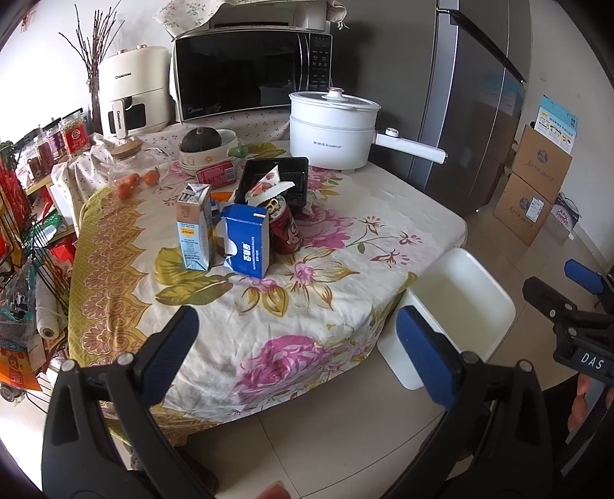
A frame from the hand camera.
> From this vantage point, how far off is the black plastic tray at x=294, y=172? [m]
0.389 m.
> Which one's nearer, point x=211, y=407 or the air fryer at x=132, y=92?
Point x=211, y=407.
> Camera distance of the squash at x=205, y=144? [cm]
48.6 cm.
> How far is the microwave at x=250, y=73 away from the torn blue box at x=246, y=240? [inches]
20.0 in.
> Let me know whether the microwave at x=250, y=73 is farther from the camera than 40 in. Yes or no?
No.
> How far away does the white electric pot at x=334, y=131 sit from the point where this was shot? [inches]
19.0 in.
